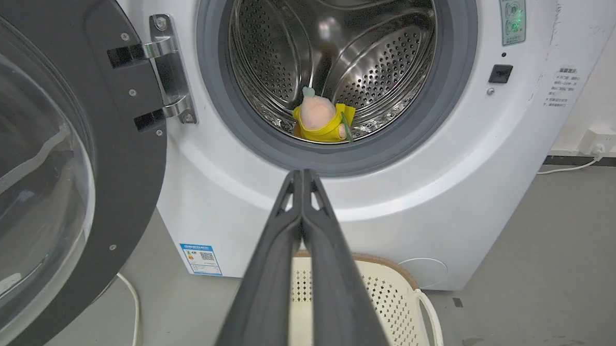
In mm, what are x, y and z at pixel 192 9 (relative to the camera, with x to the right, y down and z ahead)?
(-137, -193, 283)

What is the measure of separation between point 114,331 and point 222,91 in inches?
22.15

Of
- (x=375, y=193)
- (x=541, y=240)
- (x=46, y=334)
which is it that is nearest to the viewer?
(x=46, y=334)

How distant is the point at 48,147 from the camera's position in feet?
0.76

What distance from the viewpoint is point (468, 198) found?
387 millimetres

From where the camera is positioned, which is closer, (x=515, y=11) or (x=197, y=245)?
(x=515, y=11)

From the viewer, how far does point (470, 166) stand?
0.36 m

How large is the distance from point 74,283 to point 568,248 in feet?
3.40

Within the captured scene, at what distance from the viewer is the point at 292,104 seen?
482mm

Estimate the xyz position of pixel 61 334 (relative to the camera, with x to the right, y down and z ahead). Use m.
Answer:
(-0.526, 0.347, 0.514)

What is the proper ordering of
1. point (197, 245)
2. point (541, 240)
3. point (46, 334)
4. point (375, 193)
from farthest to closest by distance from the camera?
point (541, 240) > point (197, 245) > point (375, 193) > point (46, 334)

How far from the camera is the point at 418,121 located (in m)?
0.35

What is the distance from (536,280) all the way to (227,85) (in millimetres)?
798

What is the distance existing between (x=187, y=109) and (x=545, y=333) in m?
0.79

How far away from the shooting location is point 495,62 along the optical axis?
0.29m

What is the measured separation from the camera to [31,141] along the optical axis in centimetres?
22.1

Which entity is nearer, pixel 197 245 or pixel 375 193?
pixel 375 193

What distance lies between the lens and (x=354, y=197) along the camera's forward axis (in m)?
0.43

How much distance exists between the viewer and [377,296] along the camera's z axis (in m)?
0.51

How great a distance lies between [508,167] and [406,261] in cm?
24.8

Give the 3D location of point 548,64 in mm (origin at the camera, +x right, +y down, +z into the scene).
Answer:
(271, -122, 267)

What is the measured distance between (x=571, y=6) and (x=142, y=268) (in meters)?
0.90

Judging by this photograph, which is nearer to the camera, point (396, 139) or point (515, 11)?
point (515, 11)
